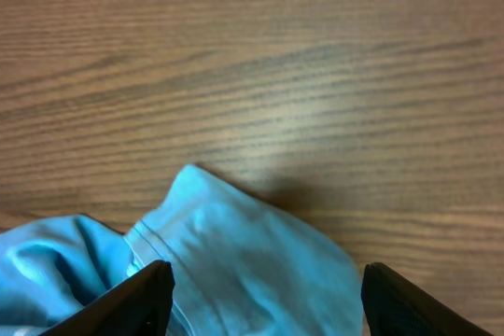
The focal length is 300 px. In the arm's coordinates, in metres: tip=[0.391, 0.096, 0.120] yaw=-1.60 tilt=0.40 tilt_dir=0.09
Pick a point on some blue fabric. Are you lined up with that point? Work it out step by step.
Blue fabric: pixel (268, 281)
Spot straight below the gripper: (274, 217)
Error right in the picture ≈ -0.003 m
Error up in the picture ≈ -0.033 m
Picture right, in the arm's axes = (cos(yaw), sin(yaw)) = (cos(-1.60), sin(-1.60)) = (-0.029, -1.000)
Picture up, in the arm's axes = (-sin(yaw), cos(yaw)) = (1.000, -0.029)
Move = error right × picture right + error up × picture up = -0.003 × (-0.029, -1.000) + (-0.033) × (1.000, -0.029) = (-0.033, 0.004) m
Target = tip + move = (0.391, 0.096) + (-0.033, 0.004) = (0.358, 0.100) m
Length of the move = √((-0.033)² + 0.004²) = 0.033 m
Lined up (within 0.02 m)? 0.033 ≥ 0.02, so no
